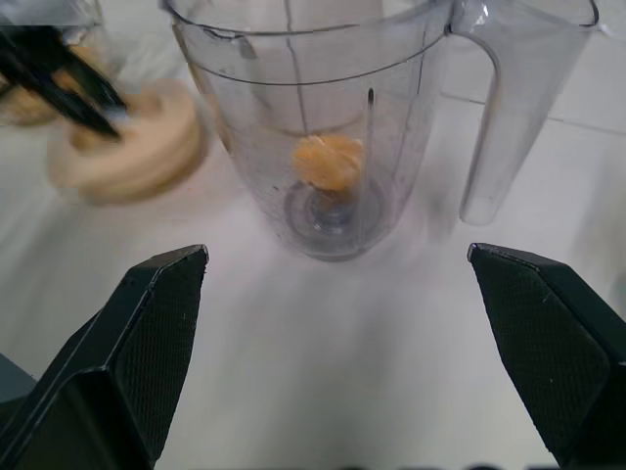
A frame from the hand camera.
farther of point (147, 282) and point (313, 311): Point (313, 311)
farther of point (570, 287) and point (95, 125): Point (95, 125)
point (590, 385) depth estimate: 6.0 centimeters
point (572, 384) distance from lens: 6.4 centimeters
